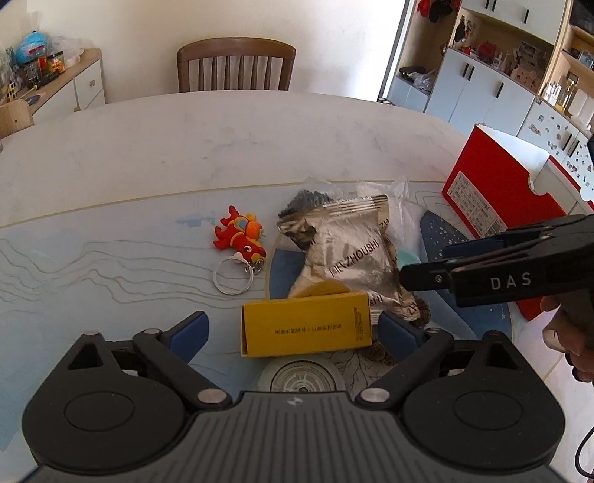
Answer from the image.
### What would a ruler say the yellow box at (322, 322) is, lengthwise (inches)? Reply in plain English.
Estimated 2.7 inches.

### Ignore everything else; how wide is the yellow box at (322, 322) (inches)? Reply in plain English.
That'd be about 1.2 inches.

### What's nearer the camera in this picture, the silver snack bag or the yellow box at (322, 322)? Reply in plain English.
The yellow box.

